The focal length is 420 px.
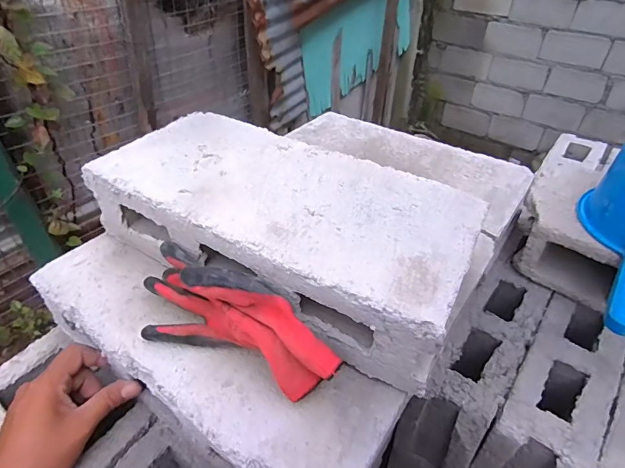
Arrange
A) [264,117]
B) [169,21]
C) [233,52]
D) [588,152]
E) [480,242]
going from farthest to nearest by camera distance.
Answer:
[264,117] > [233,52] > [169,21] > [588,152] > [480,242]

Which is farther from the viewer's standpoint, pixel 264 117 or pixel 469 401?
pixel 264 117

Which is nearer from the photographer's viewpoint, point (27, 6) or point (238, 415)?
point (238, 415)

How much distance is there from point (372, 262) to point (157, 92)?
159.9cm

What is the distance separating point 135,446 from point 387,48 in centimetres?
272.7

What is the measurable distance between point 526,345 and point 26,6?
5.062 ft

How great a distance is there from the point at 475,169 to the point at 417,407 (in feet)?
1.203

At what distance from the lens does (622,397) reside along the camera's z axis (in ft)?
1.536

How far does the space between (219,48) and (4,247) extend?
45.50 inches

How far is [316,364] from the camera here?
33.5 centimetres

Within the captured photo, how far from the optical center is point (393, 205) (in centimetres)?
42.3

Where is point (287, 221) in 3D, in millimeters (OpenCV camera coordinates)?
(-24, -12, 397)

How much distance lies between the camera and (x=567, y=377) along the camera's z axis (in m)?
0.496

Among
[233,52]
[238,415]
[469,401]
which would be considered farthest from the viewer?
[233,52]

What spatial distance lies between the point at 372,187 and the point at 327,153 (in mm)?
83

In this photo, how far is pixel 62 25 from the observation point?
130.6 cm

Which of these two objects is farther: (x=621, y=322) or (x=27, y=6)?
(x=27, y=6)

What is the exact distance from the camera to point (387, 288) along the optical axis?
336mm

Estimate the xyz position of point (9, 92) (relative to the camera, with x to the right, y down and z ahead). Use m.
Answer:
(-0.965, -0.452, 1.321)

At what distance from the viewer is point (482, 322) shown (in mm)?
554

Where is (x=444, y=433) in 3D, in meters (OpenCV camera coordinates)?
(0.164, 0.247, 0.514)

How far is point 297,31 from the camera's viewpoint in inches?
82.16

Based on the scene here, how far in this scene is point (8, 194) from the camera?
4.635ft
